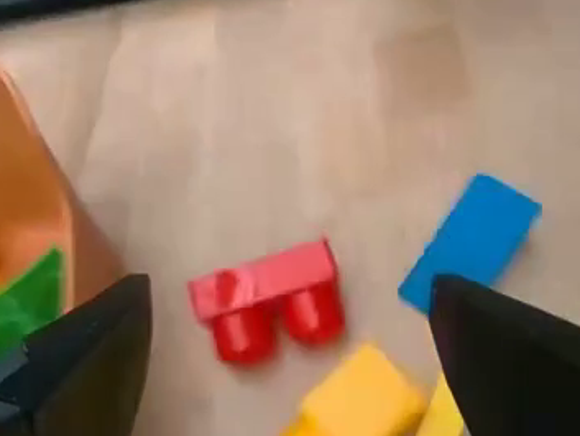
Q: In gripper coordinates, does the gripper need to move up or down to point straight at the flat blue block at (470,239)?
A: down
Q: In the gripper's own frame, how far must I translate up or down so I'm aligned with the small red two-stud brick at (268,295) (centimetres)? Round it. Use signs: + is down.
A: 5
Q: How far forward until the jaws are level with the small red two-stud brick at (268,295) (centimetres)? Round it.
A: 10
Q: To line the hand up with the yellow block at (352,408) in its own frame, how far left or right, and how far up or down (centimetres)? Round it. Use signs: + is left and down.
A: (-3, 8)
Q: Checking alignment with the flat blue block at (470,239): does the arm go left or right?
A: right
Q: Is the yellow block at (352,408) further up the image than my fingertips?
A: no
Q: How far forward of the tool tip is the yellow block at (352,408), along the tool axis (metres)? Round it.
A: 0.06
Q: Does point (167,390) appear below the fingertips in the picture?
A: yes
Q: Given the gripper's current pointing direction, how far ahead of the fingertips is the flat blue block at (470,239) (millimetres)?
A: 109
